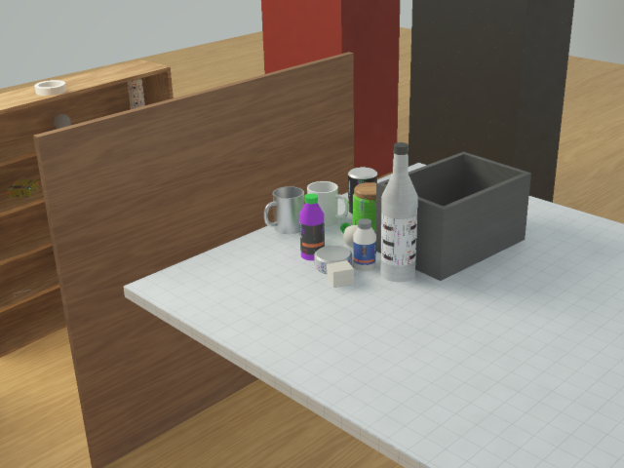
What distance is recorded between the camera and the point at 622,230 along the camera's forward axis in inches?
79.27

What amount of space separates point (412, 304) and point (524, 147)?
1687 millimetres

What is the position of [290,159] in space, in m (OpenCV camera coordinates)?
(-0.065, -0.221, 2.465)

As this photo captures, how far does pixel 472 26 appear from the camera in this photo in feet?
10.26

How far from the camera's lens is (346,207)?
204.5 cm

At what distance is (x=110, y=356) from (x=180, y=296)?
53.5 centimetres

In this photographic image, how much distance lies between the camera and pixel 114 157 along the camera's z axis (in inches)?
79.90

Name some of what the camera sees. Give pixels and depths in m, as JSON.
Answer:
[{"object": "bottle", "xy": [399, 221], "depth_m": 1.746}]

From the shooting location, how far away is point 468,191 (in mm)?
2057

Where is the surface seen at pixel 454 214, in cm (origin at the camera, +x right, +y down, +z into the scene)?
(30.3, -4.2, 176.4)

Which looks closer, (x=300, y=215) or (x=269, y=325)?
(x=269, y=325)

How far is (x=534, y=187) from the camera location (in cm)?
337.1

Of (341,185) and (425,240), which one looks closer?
(425,240)

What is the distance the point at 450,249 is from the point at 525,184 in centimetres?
26.3

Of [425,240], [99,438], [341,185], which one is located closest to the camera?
[425,240]

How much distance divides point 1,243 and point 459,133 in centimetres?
177.7

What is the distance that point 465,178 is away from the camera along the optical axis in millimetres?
2052

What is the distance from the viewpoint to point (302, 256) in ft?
6.29
